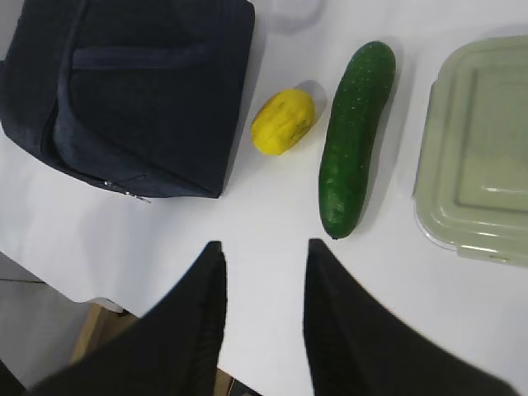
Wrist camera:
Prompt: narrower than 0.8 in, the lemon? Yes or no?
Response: no

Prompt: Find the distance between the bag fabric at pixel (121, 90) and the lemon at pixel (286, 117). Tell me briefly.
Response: approx 5.5 in

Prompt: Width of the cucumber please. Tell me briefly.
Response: Probably around 1.5 in.

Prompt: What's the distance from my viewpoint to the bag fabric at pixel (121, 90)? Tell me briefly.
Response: 12.5 in.

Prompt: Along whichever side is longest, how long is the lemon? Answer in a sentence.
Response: I'd say 2.7 in.

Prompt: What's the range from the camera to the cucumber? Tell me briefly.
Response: 13.0 in.

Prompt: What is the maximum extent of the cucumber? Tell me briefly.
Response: Maybe 6.6 in.

